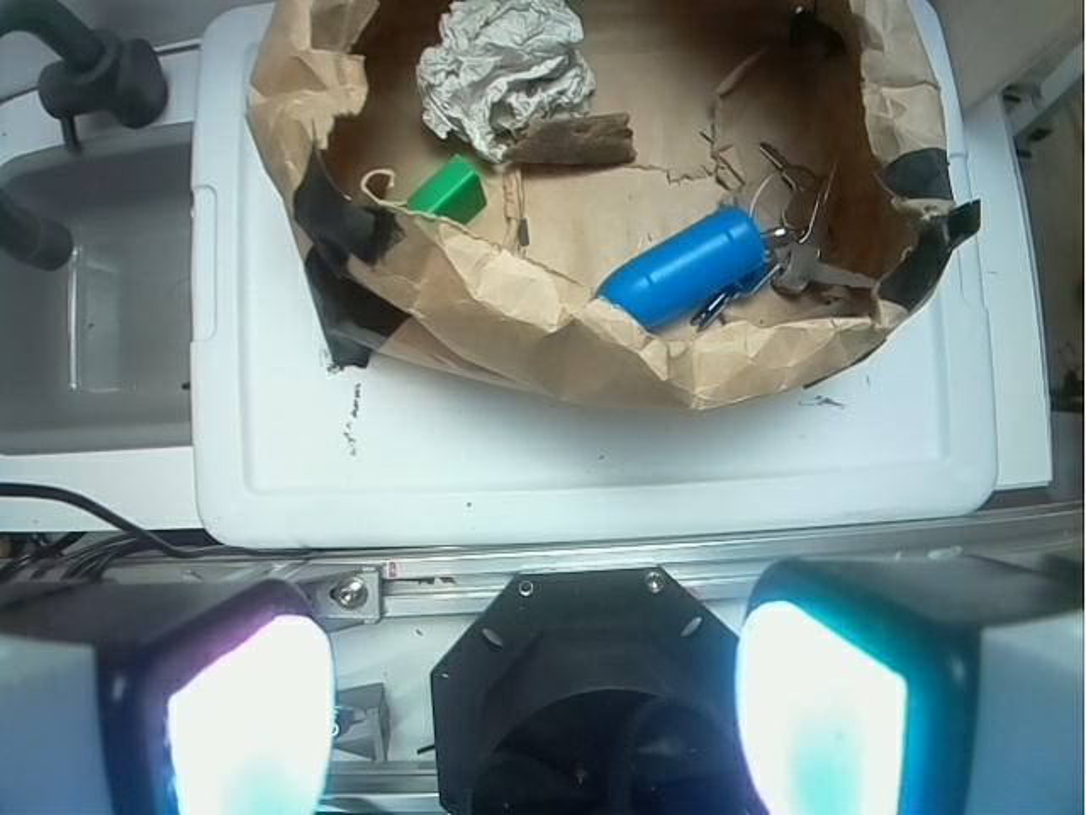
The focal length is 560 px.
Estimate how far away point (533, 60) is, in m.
0.261
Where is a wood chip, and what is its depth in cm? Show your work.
Location: (574, 143)
Endpoints: (508, 148), (632, 138)
Size in the image = sqrt((632 - 508)^2 + (148 - 138)^2) = 124 px
True size ≈ 6.4 cm
Depth = focal length * true size / size in the image = 560 * 6.4 / 124 = 28.9 cm
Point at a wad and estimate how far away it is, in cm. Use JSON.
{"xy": [504, 70], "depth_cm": 26.4}
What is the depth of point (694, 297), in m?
0.266
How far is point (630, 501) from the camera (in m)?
0.280
